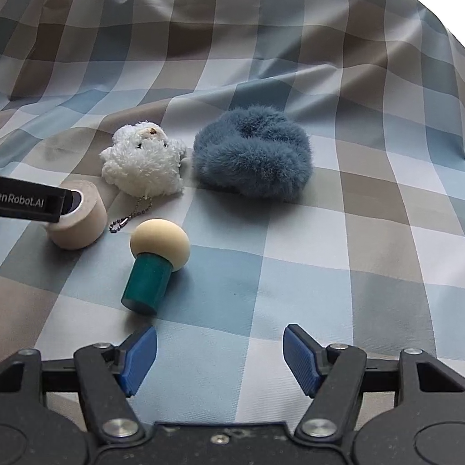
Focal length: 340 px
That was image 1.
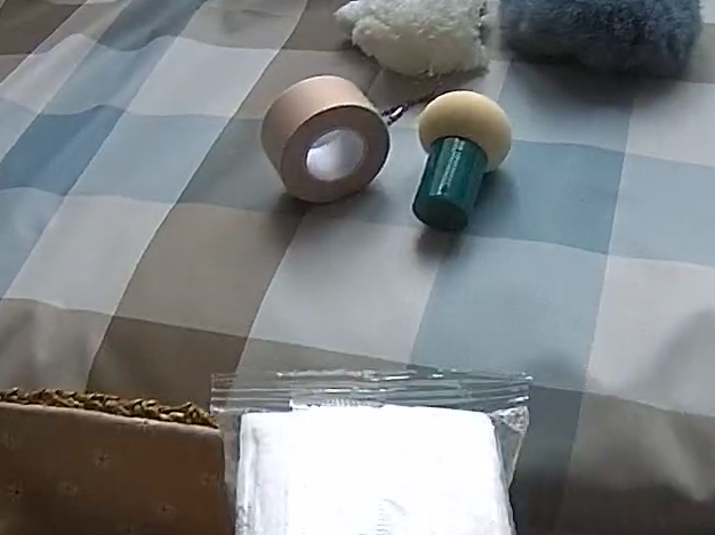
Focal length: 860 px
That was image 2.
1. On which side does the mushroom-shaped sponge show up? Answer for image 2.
Right.
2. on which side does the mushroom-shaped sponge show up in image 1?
Left.
